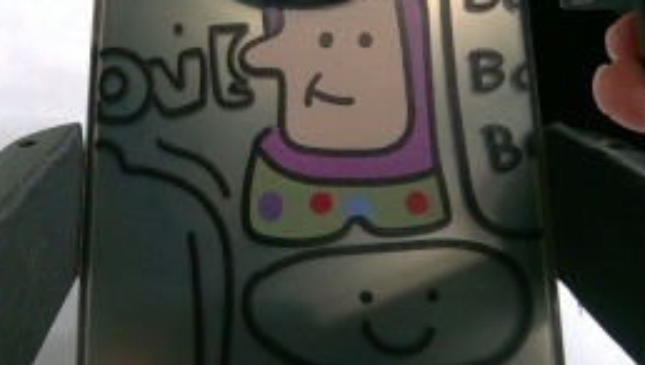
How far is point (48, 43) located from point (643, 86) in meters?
0.183

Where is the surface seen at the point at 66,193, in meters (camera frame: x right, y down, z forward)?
(-0.039, 0.002, 0.079)

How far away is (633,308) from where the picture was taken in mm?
82

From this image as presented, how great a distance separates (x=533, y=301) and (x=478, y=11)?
4.8 cm

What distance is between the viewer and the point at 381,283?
0.086 meters

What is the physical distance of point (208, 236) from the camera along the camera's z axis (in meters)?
0.085

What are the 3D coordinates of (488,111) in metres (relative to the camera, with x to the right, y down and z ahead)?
(0.027, -0.012, 0.092)

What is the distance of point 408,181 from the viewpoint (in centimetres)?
8.9

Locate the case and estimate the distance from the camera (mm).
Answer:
(323, 223), 87 mm

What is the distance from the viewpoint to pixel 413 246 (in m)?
0.088

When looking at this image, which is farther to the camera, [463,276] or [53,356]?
[53,356]

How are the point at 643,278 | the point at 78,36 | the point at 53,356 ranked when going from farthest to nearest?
the point at 78,36, the point at 53,356, the point at 643,278

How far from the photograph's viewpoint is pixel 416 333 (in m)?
0.086

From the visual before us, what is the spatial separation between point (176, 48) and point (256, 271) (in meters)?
0.040

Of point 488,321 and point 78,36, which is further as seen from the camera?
point 78,36

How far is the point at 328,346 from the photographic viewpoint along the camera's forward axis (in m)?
0.084

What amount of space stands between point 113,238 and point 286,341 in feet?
0.102

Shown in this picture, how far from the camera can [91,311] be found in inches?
3.20
